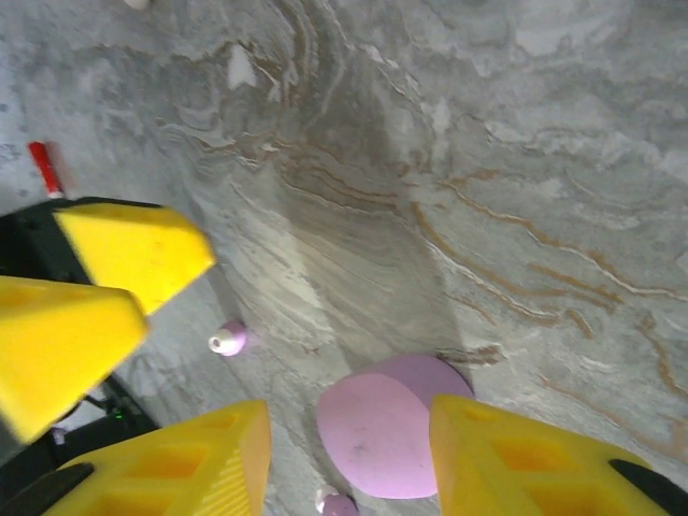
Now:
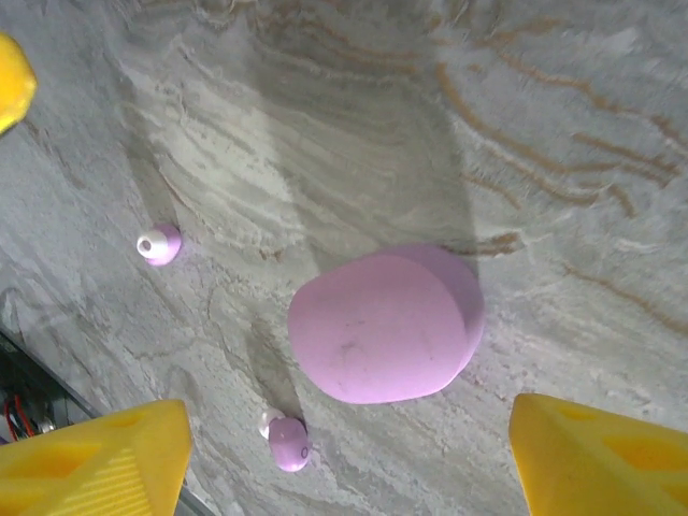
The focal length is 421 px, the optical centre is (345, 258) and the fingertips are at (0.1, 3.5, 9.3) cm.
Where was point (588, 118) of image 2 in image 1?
[536, 250]
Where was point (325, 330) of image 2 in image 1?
[341, 431]
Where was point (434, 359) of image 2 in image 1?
[424, 467]
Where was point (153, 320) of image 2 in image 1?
[233, 398]
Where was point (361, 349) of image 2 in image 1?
[368, 452]
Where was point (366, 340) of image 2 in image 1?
[370, 444]
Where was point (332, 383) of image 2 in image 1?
[353, 477]
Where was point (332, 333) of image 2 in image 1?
[347, 435]
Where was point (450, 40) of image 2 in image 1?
[419, 183]
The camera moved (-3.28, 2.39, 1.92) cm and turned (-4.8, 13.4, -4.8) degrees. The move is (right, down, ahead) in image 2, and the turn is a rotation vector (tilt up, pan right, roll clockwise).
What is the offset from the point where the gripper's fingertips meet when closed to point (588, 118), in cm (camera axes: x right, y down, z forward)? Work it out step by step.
In image 1: (536, 250)
Lens distortion: small
Corrected for the turn = (536, 250) rotated by (4.8, -13.4, 4.8) degrees = (429, 227)
Shift in x = 429 - 588 = -159 px
Pixels from centre = 429 - 345 = 84 px
Depth = (focal length × move right - pixels from centre × move ahead) / shift = (421 × (-3.28) - 84 × 1.92) / (-159) = (-1380.88 - 161.28) / (-159) = -1542.16 / (-159) = 9.7 cm
Right of the camera = (x - centre x) × depth / focal length = (588 - 345) × 9.7 / 421 = 5.6 cm
Down from the camera = (y - centre y) × depth / focal length = (118 - 258) × 9.7 / 421 = -3.2 cm
From the fingertips = (right, down, depth) - fingertips = (5.6, -3.2, 9.7) - (0.1, 3.5, 9.3) = (5.5, -6.7, 0.4) cm
Between the fingers? no
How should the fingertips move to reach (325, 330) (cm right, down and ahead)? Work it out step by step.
In image 1: (341, 431)
Lens distortion: small
Corrected for the turn = (341, 431) rotated by (4.8, -13.4, 4.8) degrees = (229, 391)
Shift in x = 229 - 325 = -96 px
Pixels from centre = 229 - 345 = -116 px
Depth = (focal length × move right - pixels from centre × move ahead) / shift = (421 × (-3.28) - (-116) × 1.92) / (-96) = (-1380.88 - (-222.72)) / (-96) = -1158.16 / (-96) = 12.1 cm
Right of the camera = (x - centre x) × depth / focal length = (325 - 345) × 12.1 / 421 = -0.6 cm
Down from the camera = (y - centre y) × depth / focal length = (330 - 258) × 12.1 / 421 = 2.1 cm
From the fingertips = (right, down, depth) - fingertips = (-0.6, 2.1, 12.1) - (0.1, 3.5, 9.3) = (-0.7, -1.4, 2.8) cm
Between the fingers? no
